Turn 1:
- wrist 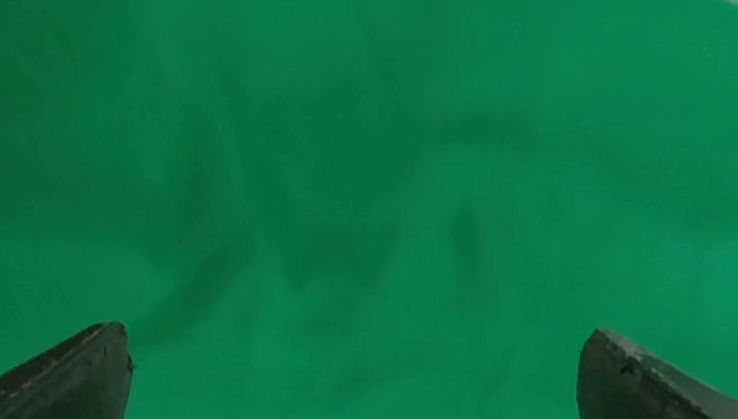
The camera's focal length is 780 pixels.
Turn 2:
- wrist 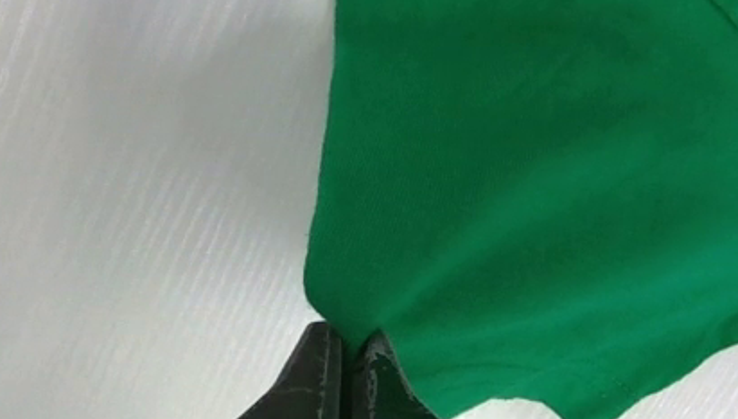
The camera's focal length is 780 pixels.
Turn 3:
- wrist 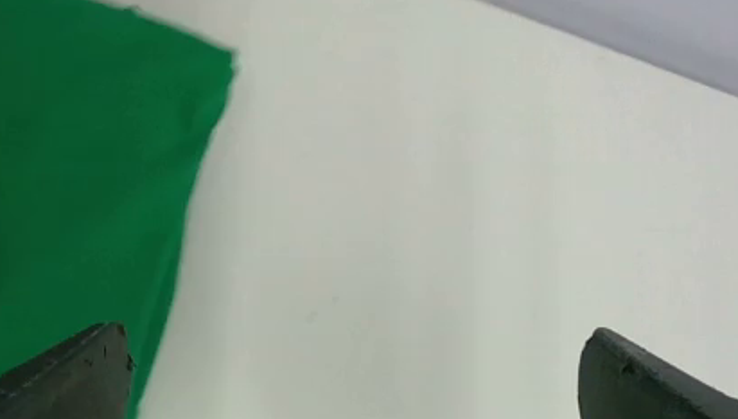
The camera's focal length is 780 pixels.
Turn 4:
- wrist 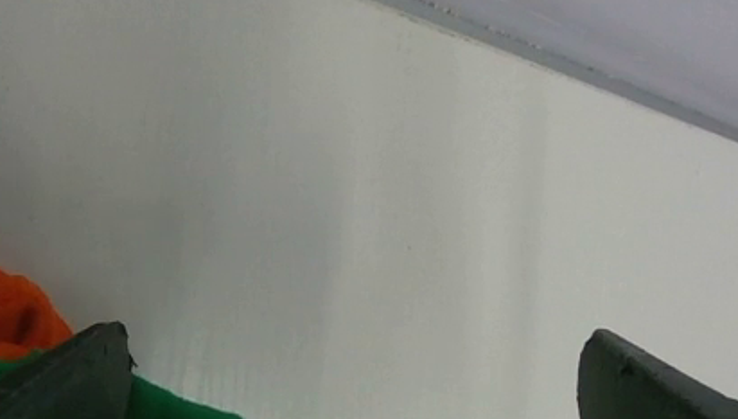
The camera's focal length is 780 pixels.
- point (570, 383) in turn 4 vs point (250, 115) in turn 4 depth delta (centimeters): 7.4
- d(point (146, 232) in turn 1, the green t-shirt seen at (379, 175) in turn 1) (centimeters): 8.0
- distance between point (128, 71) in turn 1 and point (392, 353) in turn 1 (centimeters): 12.9
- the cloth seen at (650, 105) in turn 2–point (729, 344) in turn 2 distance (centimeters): 9.1
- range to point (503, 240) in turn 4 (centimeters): 25.0
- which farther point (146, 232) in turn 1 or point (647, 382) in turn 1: point (146, 232) in turn 1
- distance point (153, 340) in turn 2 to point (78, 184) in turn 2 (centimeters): 4.9
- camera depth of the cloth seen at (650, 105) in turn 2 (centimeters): 21.7
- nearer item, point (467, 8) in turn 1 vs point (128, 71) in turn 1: point (128, 71) in turn 1
